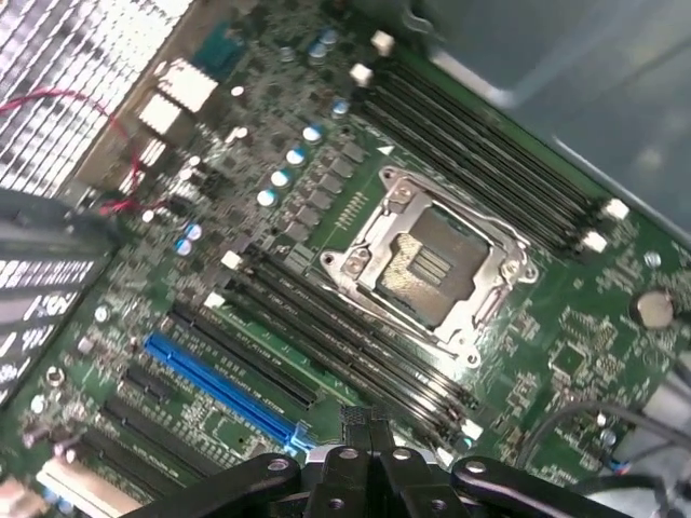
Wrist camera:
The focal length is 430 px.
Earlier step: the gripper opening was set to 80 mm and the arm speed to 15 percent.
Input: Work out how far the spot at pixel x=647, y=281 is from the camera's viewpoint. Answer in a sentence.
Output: Seen from the camera, the spot at pixel x=647, y=281 lies at a depth of 23.5 centimetres.
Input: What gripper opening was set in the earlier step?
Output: The gripper opening was set to 80 mm.
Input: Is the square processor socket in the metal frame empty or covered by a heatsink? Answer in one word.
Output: Empty
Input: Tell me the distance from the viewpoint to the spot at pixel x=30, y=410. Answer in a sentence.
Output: Measured from the camera, the spot at pixel x=30, y=410 is 22.6 centimetres away.
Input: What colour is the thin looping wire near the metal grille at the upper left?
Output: The wire is red.
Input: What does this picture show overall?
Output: A black gripper is positioned over a computer motherboard with a metal-framed processor socket and rows of memory slots.
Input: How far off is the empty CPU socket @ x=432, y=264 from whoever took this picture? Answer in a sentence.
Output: The empty CPU socket @ x=432, y=264 has a depth from the camera of 23.0 centimetres.
